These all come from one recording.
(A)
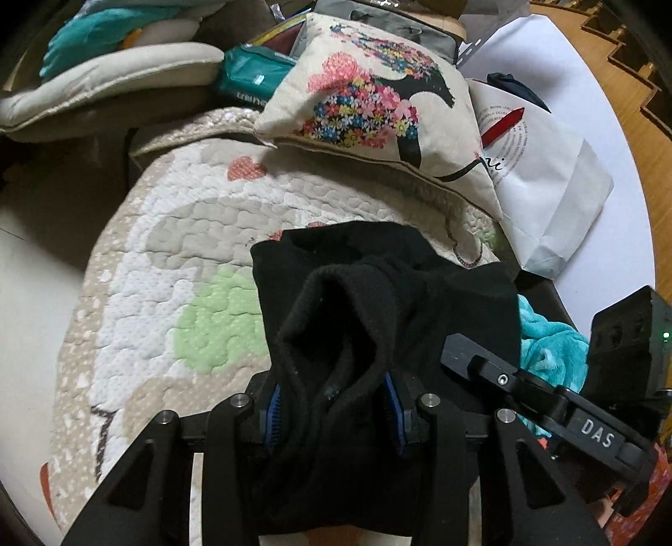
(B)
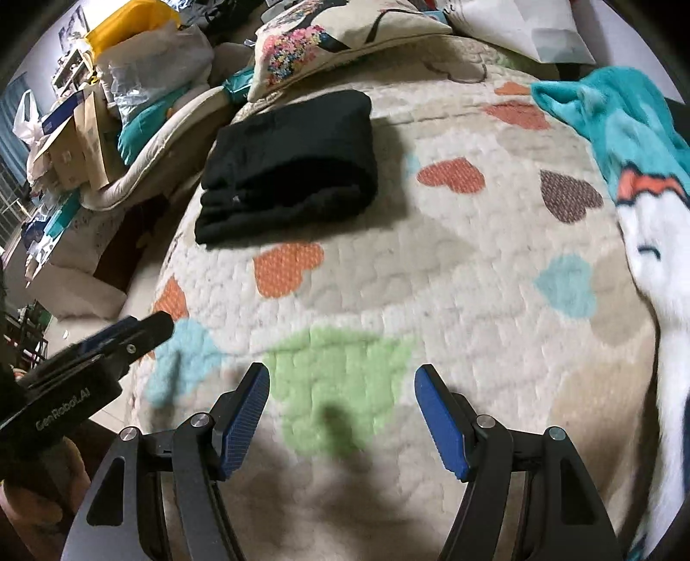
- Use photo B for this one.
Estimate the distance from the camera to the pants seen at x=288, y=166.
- 18.2 centimeters, roughly.
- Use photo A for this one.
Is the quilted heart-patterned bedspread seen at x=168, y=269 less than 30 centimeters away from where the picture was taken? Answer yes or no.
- yes
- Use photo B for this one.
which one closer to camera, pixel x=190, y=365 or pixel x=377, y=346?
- Looks like pixel x=377, y=346.
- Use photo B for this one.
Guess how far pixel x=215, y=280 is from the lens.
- Depth: 22.2 centimeters.
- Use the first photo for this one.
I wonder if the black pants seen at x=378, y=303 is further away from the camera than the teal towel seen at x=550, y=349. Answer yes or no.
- no
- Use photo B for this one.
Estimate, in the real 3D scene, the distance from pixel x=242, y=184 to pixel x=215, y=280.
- Approximately 8.9 centimeters.
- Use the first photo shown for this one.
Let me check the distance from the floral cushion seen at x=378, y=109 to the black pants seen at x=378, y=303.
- It comes to 25.1 centimeters.
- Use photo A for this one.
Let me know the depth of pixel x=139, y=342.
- The depth is 14.3 centimeters.
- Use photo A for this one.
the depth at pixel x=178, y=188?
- The depth is 22.0 centimeters.
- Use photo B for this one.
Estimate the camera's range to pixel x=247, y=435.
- The camera is 8.4 centimeters from pixel x=247, y=435.
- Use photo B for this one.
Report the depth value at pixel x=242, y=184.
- It's 20.6 centimeters away.
